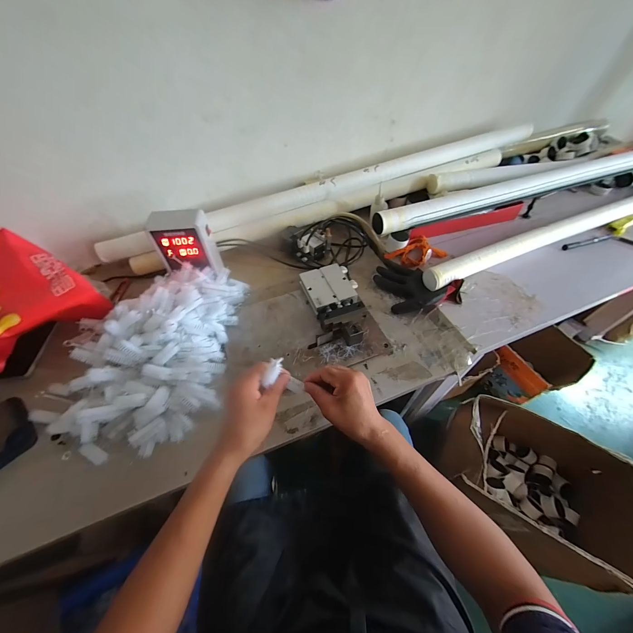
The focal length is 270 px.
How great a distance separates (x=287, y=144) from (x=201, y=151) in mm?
214

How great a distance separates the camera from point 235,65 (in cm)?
57.5

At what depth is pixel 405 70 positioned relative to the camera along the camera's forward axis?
67.8 centimetres

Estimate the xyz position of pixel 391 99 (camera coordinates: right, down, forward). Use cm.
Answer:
(19.9, -57.3, 71.5)

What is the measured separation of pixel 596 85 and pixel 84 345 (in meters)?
1.704

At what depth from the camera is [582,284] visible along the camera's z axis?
2.238 ft

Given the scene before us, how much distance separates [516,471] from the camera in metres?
0.931

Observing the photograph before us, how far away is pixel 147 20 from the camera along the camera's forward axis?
0.496m

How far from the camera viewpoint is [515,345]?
4.441ft

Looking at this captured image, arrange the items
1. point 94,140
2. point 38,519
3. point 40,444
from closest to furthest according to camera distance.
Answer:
point 38,519 → point 40,444 → point 94,140

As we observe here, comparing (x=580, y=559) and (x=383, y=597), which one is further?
(x=580, y=559)

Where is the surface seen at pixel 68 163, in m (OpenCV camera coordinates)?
(-0.541, -0.334, 0.591)

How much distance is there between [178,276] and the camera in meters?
0.564

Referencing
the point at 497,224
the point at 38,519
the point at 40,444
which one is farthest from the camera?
the point at 497,224

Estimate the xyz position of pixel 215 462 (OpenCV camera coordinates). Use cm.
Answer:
(-12.7, 18.4, 34.1)

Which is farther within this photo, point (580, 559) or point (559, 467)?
point (559, 467)

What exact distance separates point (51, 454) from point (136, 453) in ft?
0.472

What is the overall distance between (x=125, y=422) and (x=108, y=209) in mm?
533

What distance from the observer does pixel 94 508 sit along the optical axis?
0.408m

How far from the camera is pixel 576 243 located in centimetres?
72.7

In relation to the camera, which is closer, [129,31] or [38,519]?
[38,519]

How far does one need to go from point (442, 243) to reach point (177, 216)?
0.643 meters

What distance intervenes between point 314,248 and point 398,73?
0.488 metres
